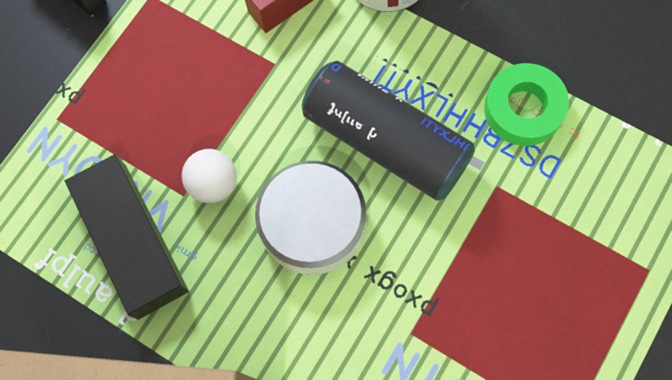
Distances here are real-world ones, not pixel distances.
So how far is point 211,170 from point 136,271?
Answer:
9.5 cm.
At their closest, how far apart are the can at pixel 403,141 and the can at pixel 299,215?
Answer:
2.1 cm.
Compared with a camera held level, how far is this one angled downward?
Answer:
73°.
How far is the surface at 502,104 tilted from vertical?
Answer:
90°.
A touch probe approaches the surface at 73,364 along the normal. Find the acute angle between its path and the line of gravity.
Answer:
0°.
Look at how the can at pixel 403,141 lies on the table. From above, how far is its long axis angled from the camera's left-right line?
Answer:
35°.
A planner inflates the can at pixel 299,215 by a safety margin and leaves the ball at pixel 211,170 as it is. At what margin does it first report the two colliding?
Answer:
2.4 cm.
